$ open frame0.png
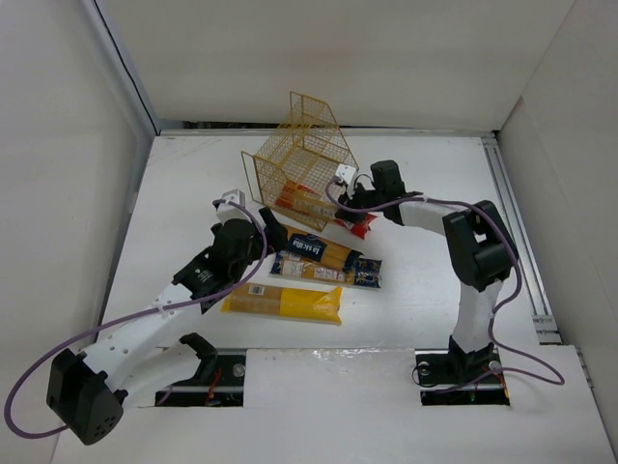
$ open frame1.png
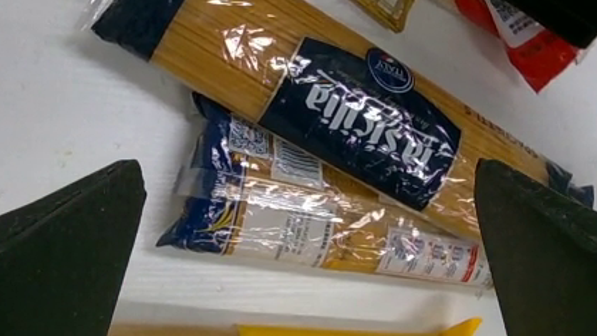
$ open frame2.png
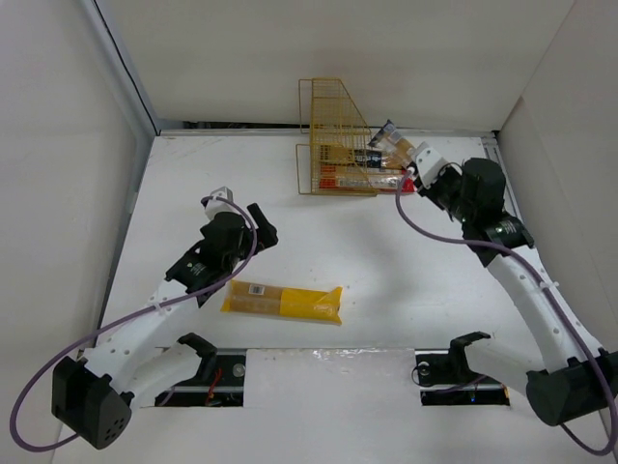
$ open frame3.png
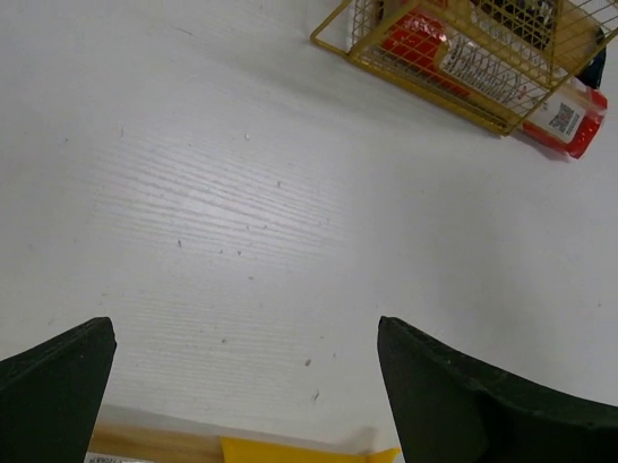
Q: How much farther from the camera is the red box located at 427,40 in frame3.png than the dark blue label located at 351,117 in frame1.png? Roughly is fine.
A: 7 centimetres
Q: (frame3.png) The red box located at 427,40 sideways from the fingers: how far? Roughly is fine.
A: right by 15 centimetres
